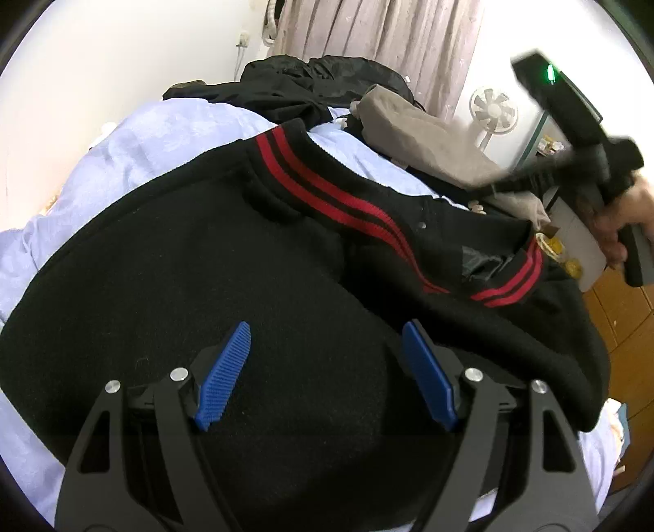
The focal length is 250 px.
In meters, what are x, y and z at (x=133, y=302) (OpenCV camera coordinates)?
(-0.103, 0.020, 0.106)

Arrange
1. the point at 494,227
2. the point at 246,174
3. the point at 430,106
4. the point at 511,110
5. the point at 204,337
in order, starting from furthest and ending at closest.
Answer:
the point at 430,106 → the point at 511,110 → the point at 494,227 → the point at 246,174 → the point at 204,337

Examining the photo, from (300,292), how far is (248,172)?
11.2cm

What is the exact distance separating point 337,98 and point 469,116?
1.17 meters

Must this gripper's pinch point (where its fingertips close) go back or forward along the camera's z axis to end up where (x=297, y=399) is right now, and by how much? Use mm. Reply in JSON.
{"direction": "back", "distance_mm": 32}

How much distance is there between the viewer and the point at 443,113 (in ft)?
4.12

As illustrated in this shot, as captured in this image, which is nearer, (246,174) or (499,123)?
(246,174)

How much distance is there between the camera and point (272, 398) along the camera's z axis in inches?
3.79

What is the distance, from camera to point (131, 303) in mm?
105

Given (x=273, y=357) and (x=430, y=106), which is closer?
(x=273, y=357)

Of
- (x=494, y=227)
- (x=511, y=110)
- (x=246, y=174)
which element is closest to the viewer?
(x=246, y=174)

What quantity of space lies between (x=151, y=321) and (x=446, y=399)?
132 mm

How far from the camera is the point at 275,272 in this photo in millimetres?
150

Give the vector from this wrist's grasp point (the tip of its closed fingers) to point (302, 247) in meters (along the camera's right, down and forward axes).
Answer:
(-0.016, -0.047, 0.046)

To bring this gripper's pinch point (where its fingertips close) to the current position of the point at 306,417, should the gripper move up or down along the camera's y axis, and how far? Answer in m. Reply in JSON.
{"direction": "down", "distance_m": 0.030}

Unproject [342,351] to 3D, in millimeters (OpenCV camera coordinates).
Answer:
(8, 44, 121)

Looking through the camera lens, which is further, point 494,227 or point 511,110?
point 511,110

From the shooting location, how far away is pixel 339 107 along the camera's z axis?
0.74 m

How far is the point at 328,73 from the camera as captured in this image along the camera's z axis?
2.816ft

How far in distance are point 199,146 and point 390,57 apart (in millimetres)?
1540

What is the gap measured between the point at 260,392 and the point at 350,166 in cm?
34.8

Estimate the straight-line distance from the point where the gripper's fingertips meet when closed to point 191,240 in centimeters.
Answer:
9.9

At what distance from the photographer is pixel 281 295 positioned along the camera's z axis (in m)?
0.14

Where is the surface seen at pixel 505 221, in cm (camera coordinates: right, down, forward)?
(27.1, -6.4, 30.4)

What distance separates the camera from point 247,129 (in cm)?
28.0

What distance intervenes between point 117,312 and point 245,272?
0.08 metres

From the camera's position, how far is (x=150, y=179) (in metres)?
0.17
